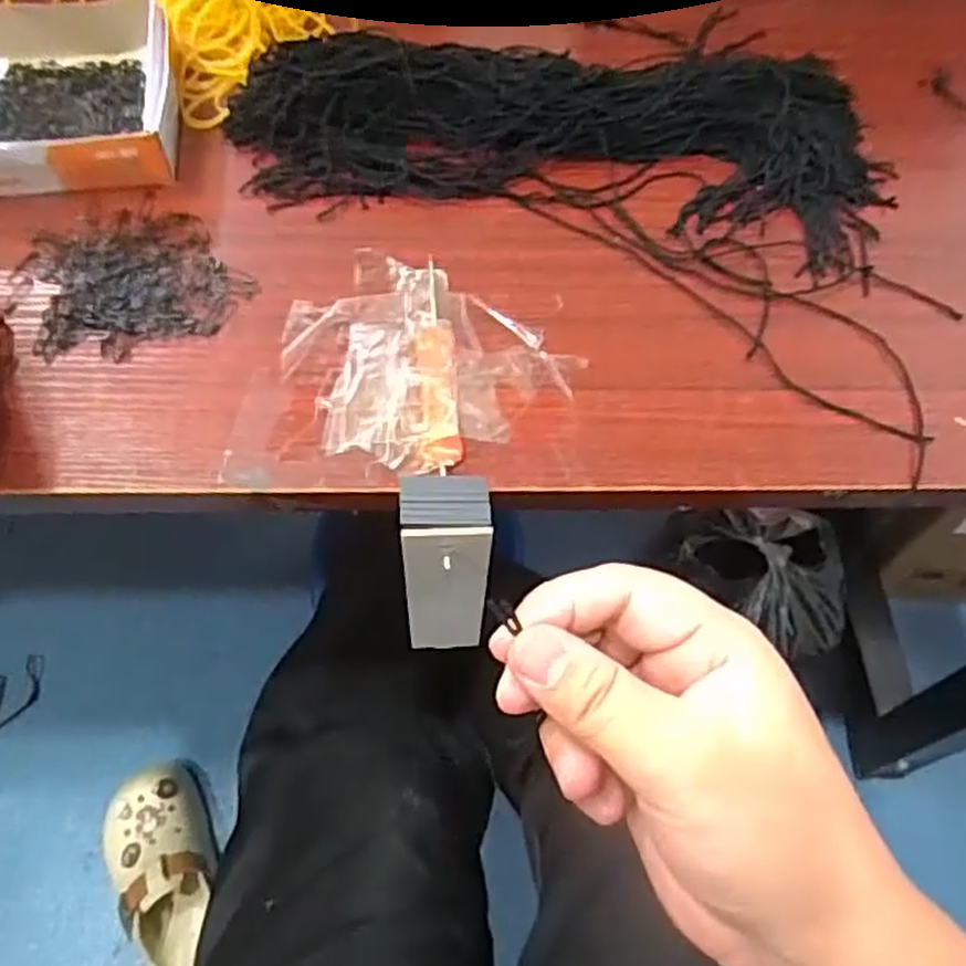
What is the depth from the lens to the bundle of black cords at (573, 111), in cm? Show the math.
Opposite edges: (231, 102), (889, 174)
True size parallel to the image plane ≈ 30.6 cm
Size in the image = √((889 - 231)² + (174 - 102)²) = 662 px
Focal length ≈ 830 px
Depth = focal length · true size / size in the image = 830 · 30.6 / 662 = 38.4 cm
